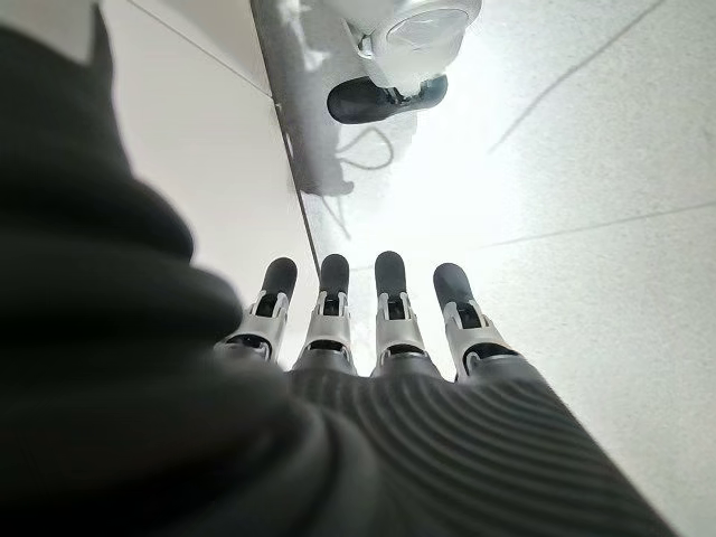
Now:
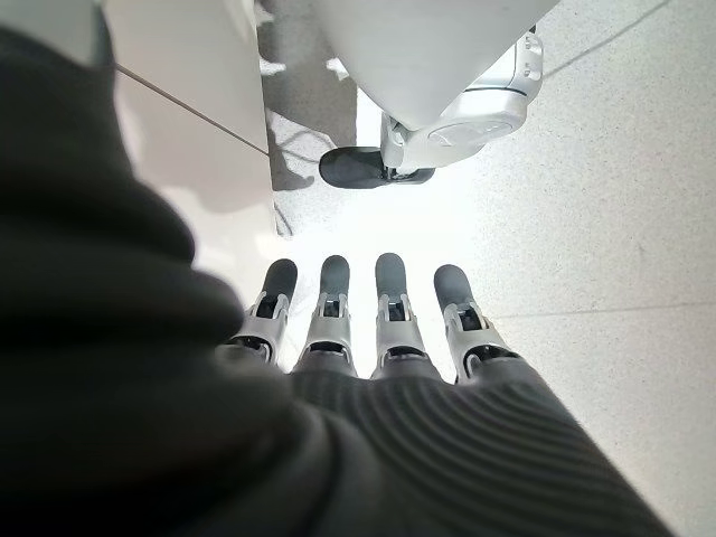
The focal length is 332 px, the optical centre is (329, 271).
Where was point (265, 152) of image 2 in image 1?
[267, 92]
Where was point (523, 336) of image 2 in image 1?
[574, 253]
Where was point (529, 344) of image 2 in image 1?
[583, 261]
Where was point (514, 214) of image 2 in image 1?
[545, 118]
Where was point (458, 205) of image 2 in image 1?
[479, 120]
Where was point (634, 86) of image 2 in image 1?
out of view
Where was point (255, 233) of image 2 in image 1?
[264, 169]
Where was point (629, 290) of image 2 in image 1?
[697, 183]
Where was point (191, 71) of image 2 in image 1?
out of view
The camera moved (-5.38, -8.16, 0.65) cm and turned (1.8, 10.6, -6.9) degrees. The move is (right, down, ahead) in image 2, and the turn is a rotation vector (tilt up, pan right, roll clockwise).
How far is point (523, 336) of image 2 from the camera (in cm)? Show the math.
In image 1: (574, 253)
Lens distortion: small
With the camera's turn undone = (574, 253) rotated by (-1.8, -10.6, 6.9) degrees = (490, 288)
Parallax in y = 288 - 336 = -48 px
Pixels from centre = 288 - 271 = 17 px
Depth = (focal length * move down - pixels from centre * move ahead) / parallax = (332 * (-8.16) - 17 * 0.65) / (-48) = (-2709.12 - 11.05) / (-48) = -2720.17 / (-48) = 56.7 cm
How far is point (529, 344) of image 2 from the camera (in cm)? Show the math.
In image 1: (583, 261)
Lens distortion: small
With the camera's turn undone = (583, 261) rotated by (-1.8, -10.6, 6.9) degrees = (496, 296)
Parallax in y = 296 - 344 = -48 px
Pixels from centre = 296 - 271 = 25 px
Depth = (focal length * move down - pixels from centre * move ahead) / parallax = (332 * (-8.16) - 25 * 0.65) / (-48) = (-2709.12 - 16.25) / (-48) = -2725.37 / (-48) = 56.8 cm
